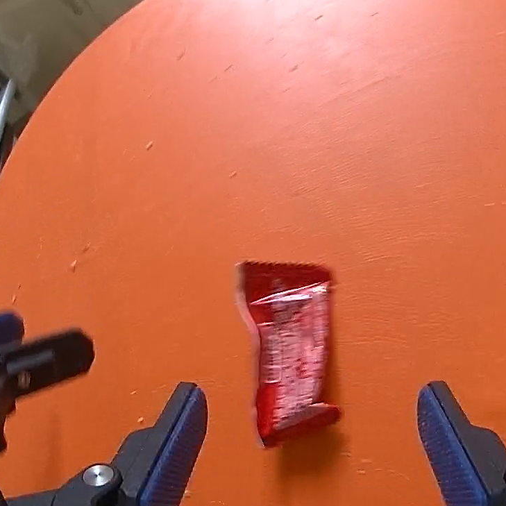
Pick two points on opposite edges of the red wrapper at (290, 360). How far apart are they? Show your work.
Real size ≈ 6.6 cm
Opposite edges: (284, 264), (295, 434)
Size in the image = √((295 - 284)² + (434 - 264)²) = 170 px
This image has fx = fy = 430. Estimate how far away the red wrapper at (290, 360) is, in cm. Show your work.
Depth = focal length · real size / size in the image = 430 · 6.6 / 170 = 16.7 cm
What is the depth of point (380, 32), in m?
0.219
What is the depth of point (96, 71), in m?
0.293
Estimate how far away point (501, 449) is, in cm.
8.3
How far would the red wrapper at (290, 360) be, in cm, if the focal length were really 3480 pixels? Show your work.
Depth = focal length · real size / size in the image = 3480 · 6.6 / 170 = 135.1 cm
